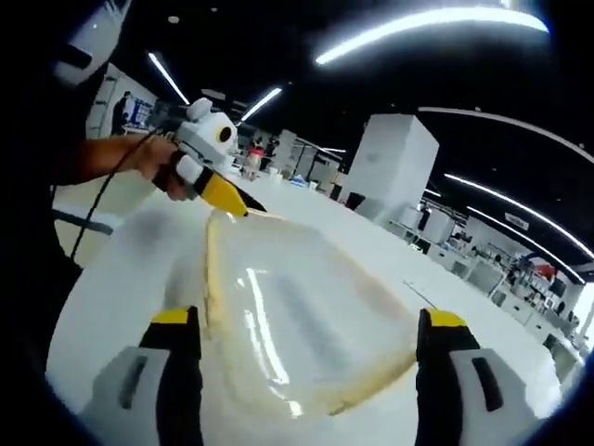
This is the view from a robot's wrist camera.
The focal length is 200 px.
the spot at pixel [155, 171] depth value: 7.4 inches.
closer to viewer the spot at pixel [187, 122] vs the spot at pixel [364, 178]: The spot at pixel [187, 122].
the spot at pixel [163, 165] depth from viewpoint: 7.3 inches.
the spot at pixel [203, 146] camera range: 8.1 inches.
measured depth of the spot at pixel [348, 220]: 39.0 inches.
